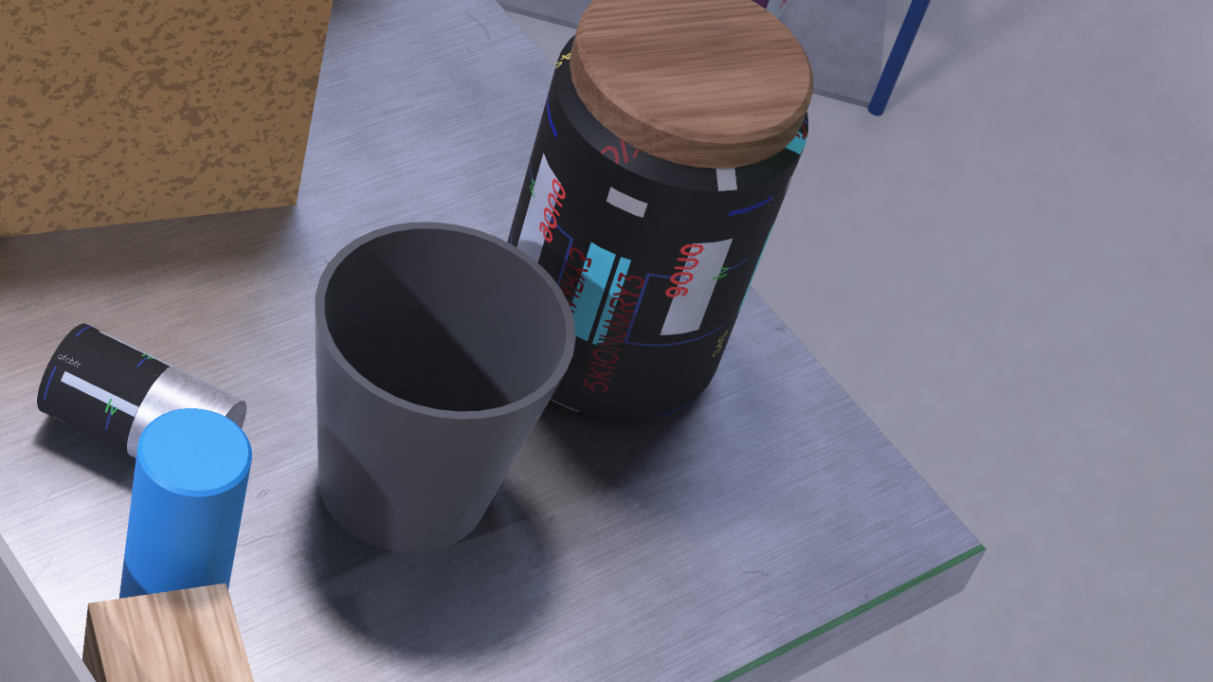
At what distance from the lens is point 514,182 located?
920mm

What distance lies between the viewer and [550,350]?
2.507ft

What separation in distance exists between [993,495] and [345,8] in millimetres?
1063

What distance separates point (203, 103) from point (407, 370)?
0.398 ft

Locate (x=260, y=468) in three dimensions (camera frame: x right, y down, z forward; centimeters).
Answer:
(-11.8, 4.3, 79.8)

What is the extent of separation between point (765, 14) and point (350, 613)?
244mm

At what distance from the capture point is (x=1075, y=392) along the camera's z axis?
2006mm

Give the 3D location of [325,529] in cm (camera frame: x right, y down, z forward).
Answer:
(-9.4, 6.3, 78.7)

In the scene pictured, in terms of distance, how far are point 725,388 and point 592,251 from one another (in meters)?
0.11

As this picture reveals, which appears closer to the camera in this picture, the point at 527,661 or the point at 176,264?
the point at 527,661

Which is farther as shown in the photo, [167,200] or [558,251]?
[167,200]

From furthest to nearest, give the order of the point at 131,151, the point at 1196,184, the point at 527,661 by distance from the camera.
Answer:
the point at 1196,184 > the point at 131,151 > the point at 527,661

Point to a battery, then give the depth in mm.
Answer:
[121, 389], 768 mm

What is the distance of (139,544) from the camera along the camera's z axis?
2.335 ft

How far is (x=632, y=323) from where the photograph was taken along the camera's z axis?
0.80m

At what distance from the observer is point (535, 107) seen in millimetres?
952

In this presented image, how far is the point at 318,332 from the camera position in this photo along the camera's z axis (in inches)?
28.74

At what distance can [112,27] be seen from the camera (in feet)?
2.58

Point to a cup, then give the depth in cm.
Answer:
(436, 352), 80.3 cm
